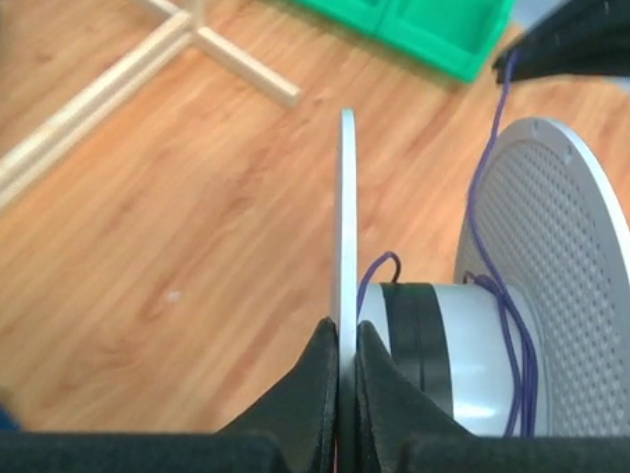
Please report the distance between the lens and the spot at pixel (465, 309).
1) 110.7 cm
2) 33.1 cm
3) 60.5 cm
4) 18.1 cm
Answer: 4)
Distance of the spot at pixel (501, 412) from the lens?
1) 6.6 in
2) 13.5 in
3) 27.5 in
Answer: 1)
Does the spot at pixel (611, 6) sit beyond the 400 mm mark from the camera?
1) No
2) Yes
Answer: 1)
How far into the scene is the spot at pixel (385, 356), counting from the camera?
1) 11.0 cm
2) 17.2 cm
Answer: 1)
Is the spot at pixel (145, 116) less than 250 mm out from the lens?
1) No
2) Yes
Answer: 1)
